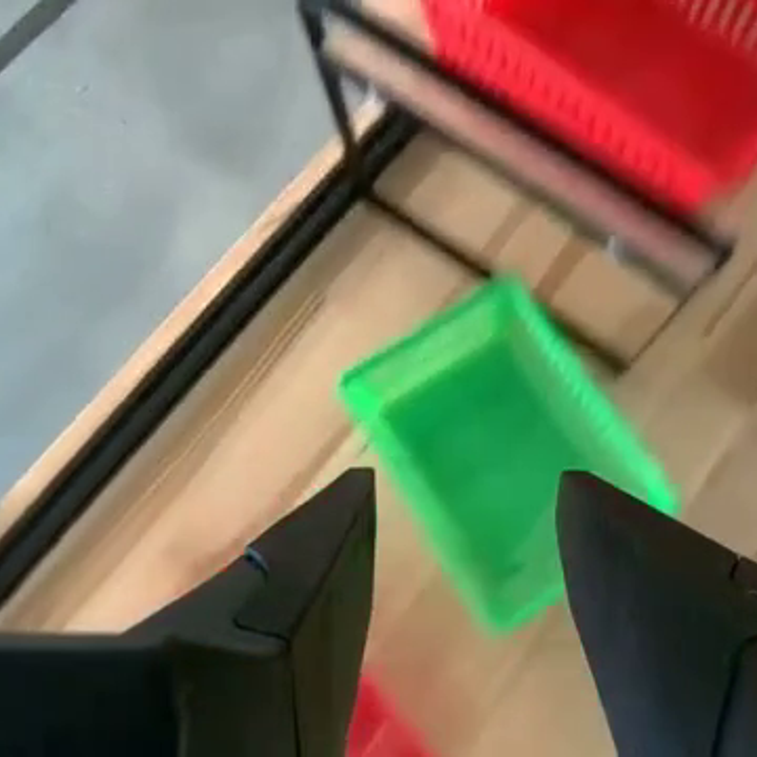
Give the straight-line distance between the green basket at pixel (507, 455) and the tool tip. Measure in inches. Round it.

12 inches

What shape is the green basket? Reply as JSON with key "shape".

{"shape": "rectangular"}

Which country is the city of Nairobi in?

Kenya

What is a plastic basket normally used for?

It is used for holding and organizing small items.

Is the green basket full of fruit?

No, it looks empty.

